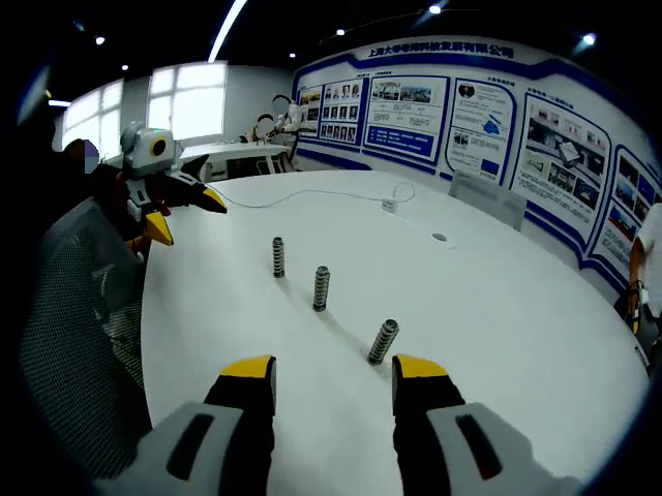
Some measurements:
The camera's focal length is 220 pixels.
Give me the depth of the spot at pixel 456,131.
approx. 1.69 m
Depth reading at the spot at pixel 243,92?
approx. 3.13 m
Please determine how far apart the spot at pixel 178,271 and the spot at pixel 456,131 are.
approx. 2.39 m
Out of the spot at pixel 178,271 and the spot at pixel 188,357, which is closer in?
the spot at pixel 188,357
